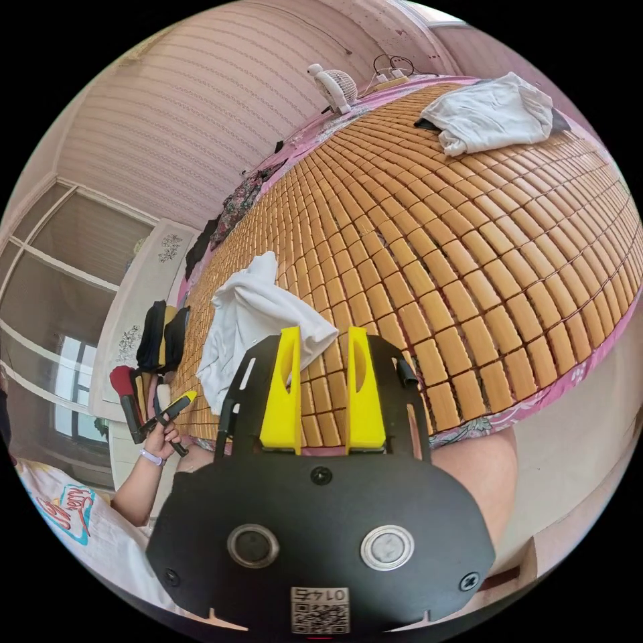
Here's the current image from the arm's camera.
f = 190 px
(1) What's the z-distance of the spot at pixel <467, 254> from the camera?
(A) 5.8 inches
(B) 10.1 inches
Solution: (A) 5.8 inches
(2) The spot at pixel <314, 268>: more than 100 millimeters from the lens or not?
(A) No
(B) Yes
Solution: (B) Yes
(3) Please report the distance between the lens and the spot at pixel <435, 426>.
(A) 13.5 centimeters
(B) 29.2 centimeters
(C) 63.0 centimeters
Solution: (A) 13.5 centimeters
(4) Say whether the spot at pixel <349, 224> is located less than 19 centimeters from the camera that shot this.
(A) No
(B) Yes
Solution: (A) No
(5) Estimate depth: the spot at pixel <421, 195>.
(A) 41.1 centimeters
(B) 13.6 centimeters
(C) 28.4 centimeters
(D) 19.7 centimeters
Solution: (D) 19.7 centimeters
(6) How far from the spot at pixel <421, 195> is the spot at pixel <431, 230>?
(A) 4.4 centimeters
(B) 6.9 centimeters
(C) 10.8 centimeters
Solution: (B) 6.9 centimeters
